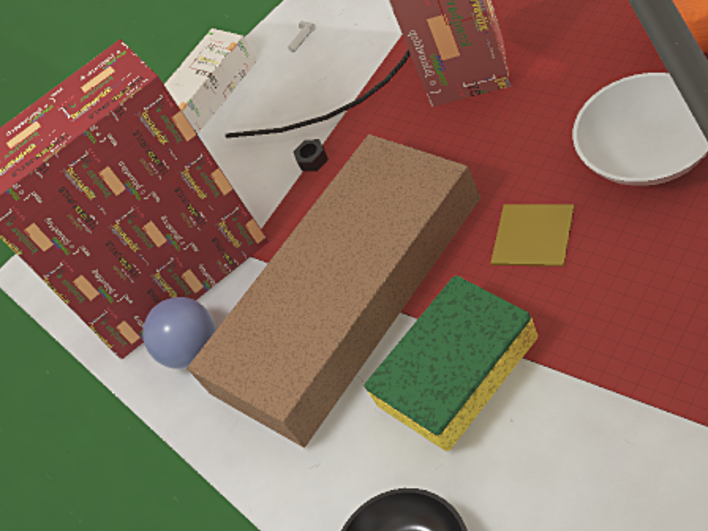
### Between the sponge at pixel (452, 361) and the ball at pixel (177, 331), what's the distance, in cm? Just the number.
21.8

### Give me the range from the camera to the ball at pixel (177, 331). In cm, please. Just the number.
81.5

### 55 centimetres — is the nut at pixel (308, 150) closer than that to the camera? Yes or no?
no

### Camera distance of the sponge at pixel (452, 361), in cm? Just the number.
73.7

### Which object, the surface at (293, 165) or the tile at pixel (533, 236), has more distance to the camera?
surface at (293, 165)

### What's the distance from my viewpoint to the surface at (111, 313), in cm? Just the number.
84.7

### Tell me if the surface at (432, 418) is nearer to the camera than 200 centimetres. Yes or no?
yes

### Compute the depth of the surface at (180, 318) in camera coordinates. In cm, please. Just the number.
81.8

